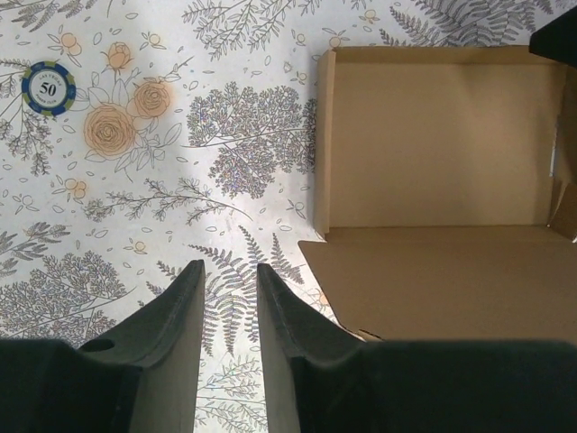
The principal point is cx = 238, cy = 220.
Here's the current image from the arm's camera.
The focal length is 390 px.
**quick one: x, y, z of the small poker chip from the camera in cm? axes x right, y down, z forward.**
(-14.2, -9.9, 28.9)

